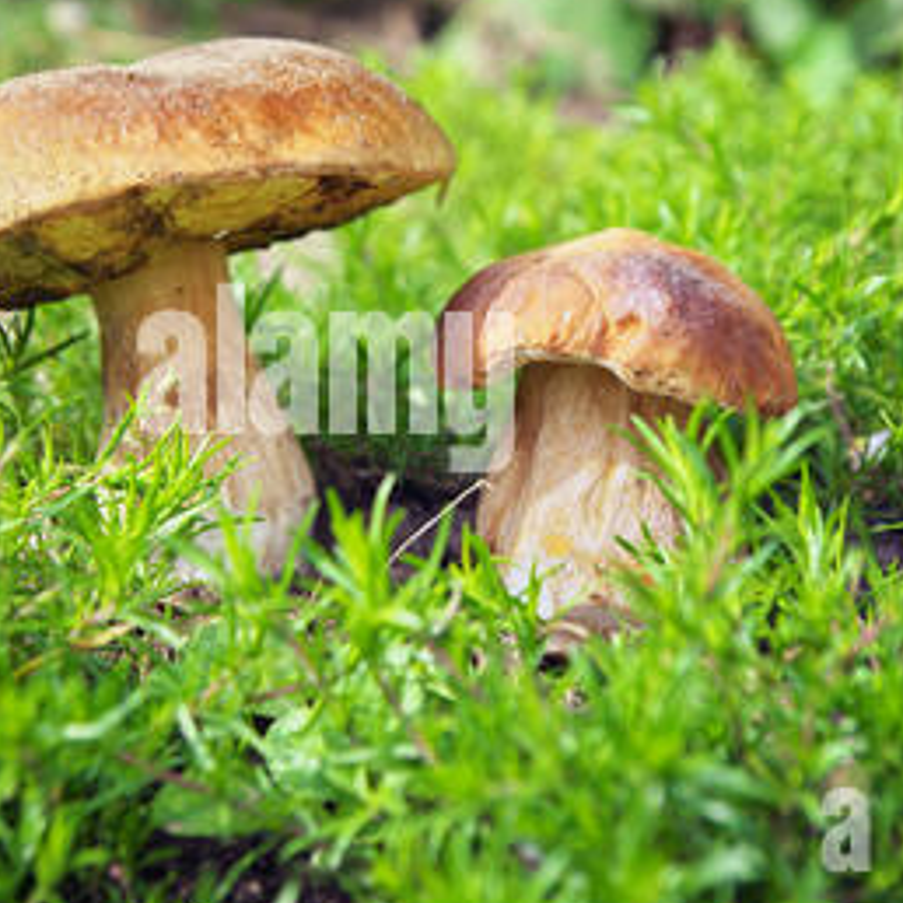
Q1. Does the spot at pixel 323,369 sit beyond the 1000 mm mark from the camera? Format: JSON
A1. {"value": false}

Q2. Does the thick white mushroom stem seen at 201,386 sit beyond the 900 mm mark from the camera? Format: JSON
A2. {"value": false}

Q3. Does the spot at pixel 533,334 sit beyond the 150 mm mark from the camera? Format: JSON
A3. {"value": true}

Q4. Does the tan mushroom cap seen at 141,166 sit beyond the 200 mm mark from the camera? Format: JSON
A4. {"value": true}

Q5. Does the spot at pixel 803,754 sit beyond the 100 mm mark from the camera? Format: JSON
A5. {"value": true}

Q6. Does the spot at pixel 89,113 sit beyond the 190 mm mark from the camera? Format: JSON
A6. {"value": true}

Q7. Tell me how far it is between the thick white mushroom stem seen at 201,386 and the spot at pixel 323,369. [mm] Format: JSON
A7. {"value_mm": 59}

